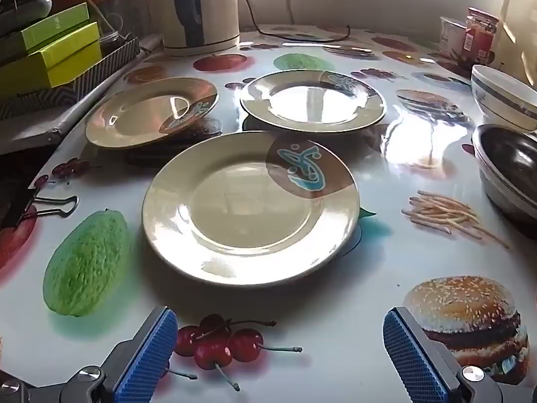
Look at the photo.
Question: In the photo, is the plate seen at (253, 208) further right or further left than the steel bowl seen at (524, 181)? Answer in JSON.
Answer: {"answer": "left"}

Question: Is the plate seen at (253, 208) wider than 0.076 metres in width? Answer in JSON.
Answer: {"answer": true}

